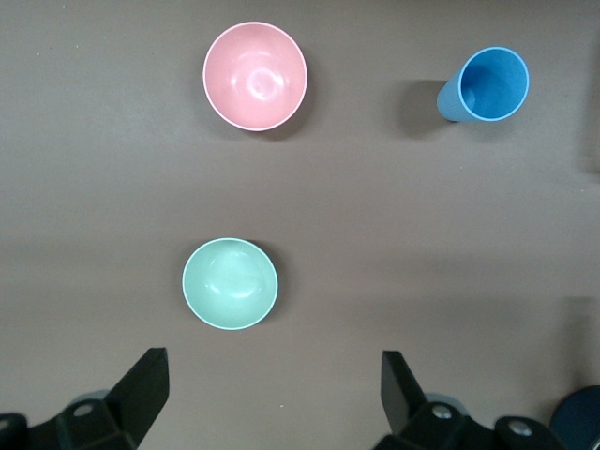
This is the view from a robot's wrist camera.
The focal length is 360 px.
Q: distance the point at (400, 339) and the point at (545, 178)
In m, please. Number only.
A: 0.330
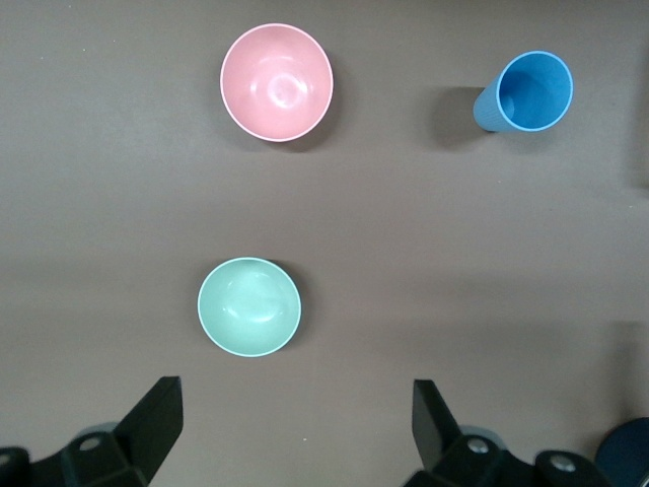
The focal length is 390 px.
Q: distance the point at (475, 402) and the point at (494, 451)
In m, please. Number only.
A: 0.551
